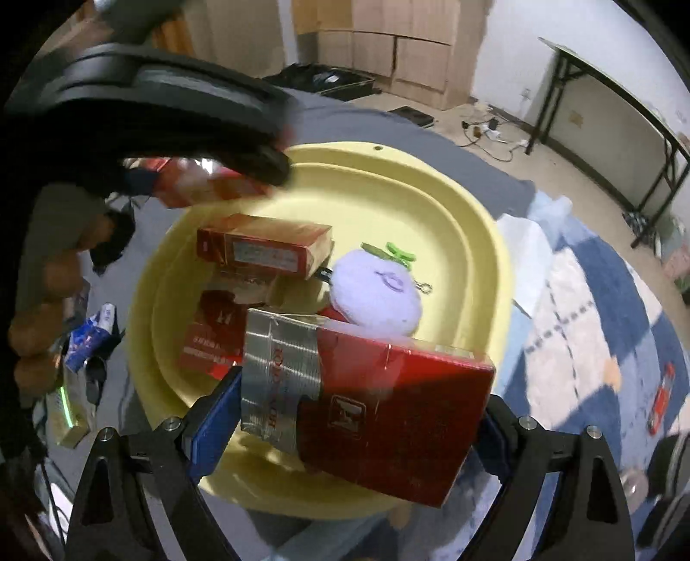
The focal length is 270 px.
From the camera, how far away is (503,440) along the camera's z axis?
0.213 ft

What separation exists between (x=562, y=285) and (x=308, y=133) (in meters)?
0.392

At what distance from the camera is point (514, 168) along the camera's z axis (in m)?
1.221

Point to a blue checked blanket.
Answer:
(604, 328)

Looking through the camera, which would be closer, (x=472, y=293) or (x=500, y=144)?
(x=472, y=293)

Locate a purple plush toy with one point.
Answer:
[375, 295]

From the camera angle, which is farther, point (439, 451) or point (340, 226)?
point (340, 226)

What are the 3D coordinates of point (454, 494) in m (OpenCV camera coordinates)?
(0.073, 0.140, 0.136)

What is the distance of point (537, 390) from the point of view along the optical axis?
0.548ft

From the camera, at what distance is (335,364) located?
0.085 meters

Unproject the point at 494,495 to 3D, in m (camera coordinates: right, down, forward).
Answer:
(0.105, 0.145, 0.130)

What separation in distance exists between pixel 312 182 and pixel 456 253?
16.9cm

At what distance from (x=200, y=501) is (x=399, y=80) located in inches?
76.32

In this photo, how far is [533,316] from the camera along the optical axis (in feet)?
0.657

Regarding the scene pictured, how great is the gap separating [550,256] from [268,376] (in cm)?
29.8

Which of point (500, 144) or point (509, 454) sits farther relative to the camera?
point (500, 144)

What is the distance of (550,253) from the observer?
23.6cm

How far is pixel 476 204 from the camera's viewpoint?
0.769ft

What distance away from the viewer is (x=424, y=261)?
0.770 feet
